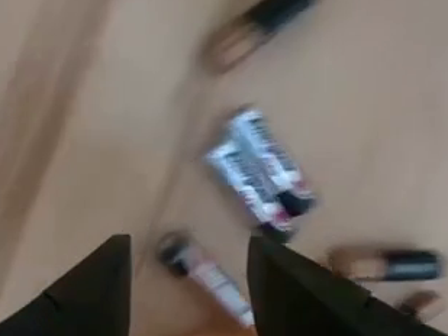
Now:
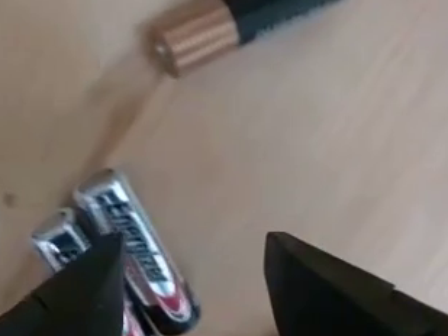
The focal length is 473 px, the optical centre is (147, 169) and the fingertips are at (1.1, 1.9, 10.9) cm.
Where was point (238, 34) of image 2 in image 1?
[264, 36]
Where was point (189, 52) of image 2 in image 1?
[232, 55]
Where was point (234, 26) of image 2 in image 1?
[260, 32]
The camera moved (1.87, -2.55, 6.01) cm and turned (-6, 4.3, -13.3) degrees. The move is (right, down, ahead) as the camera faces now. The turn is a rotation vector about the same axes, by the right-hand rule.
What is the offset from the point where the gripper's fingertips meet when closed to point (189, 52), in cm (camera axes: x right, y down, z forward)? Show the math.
Same point in image 1: (232, 55)
Lens distortion: small
With the camera's turn undone = (232, 55) rotated by (6, -4.3, 13.3) degrees = (228, 23)
Disparity in x = 228 − 189 = 39 px
Pixels from centre = 228 − 147 = 81 px
Depth = (focal length × move right − pixels from centre × move ahead) / disparity = (473 × 1.87 − 81 × 6.01) / 39 = (884.51 − 486.81) / 39 = 397.7 / 39 = 10.2 cm
Right of the camera = (x − centre x) × depth / focal length = (189 − 147) × 10.2 / 473 = 0.9 cm
Down from the camera = (y − centre y) × depth / focal length = (52 − 169) × 10.2 / 473 = -2.5 cm
From the fingertips = (right, down, depth) − fingertips = (0.9, -2.5, 10.2) − (1.1, 1.9, 10.9) = (-0.2, -4.4, -0.7) cm
Between the fingers? no
